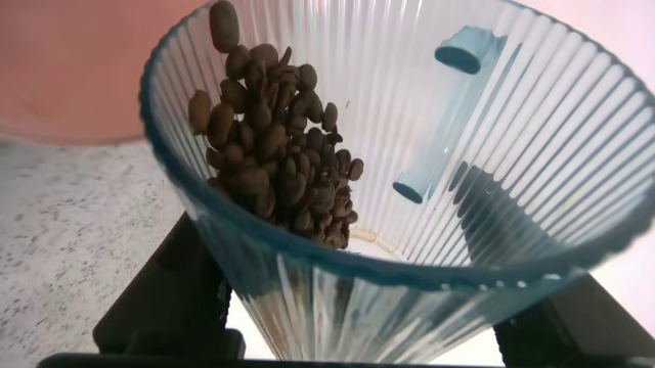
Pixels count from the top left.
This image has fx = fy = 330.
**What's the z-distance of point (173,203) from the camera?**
0.264 meters

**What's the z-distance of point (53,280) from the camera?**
0.179 meters

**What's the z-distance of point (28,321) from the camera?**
0.175 meters

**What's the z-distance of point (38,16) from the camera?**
0.094 meters

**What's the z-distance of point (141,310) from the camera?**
0.067 meters

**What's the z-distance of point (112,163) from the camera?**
0.182 meters

